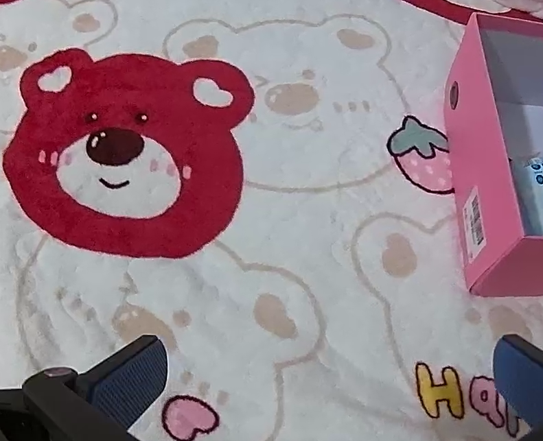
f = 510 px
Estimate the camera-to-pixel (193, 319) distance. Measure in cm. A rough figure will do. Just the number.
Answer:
37
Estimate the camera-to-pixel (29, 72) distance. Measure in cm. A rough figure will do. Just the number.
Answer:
48
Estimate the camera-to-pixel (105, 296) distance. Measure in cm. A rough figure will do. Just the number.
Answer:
37
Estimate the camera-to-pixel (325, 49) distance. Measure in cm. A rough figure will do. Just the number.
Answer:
48
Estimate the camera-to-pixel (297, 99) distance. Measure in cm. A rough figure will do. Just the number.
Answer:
46
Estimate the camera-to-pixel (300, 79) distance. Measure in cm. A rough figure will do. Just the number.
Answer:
47
